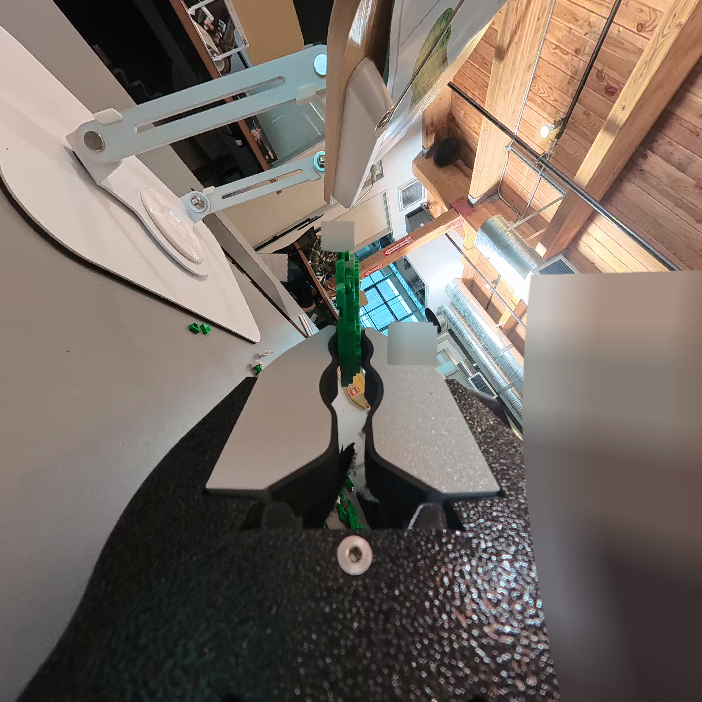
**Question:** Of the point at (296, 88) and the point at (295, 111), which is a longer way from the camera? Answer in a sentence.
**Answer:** Out of the point at (296, 88) and the point at (295, 111), the one further from the camera is the point at (295, 111).

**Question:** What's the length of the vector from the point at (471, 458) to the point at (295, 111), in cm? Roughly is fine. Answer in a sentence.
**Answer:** The straight-line distance between the point at (471, 458) and the point at (295, 111) is 441 centimetres.

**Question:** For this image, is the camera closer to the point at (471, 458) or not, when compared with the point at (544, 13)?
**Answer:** yes

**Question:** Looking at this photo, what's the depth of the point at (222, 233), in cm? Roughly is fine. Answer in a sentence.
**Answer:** The distance from the camera to the point at (222, 233) is 42 centimetres.

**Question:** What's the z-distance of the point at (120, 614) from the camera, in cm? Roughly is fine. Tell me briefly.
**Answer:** The point at (120, 614) is at a depth of 5 centimetres.

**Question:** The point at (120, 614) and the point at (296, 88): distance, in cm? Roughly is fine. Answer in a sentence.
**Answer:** The 3D distance between the point at (120, 614) and the point at (296, 88) comes to 22 centimetres.

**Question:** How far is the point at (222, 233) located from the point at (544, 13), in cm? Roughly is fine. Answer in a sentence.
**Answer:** The point at (222, 233) and the point at (544, 13) are 364 centimetres apart.

